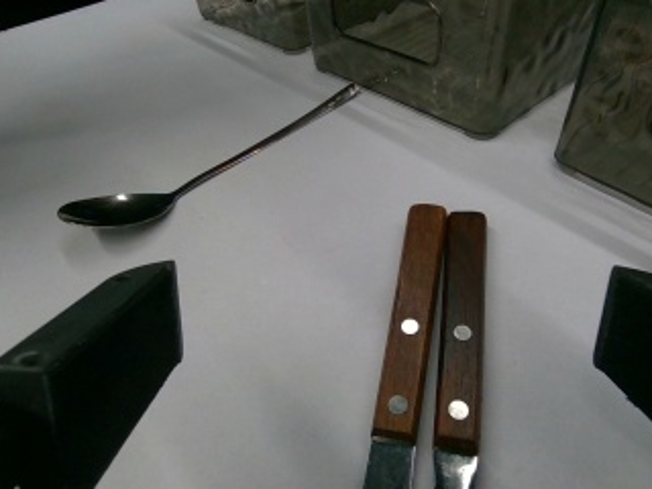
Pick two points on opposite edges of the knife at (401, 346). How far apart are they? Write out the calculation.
Physical size ≈ 1.4 cm
Edge pixels: (385, 344), (429, 350)
Apparent size = √((429 − 385)² + (350 − 344)²) = 44 px
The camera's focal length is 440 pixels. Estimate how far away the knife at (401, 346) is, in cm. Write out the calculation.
Depth = focal length × physical size / apparent size = 440 × 1.4 / 44 = 14.0 cm
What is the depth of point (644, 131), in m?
0.17
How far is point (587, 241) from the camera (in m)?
0.18
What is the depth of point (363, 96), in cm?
27.6
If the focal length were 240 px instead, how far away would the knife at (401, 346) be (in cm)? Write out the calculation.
Depth = focal length × physical size / apparent size = 240 × 1.4 / 44 = 7.6 cm
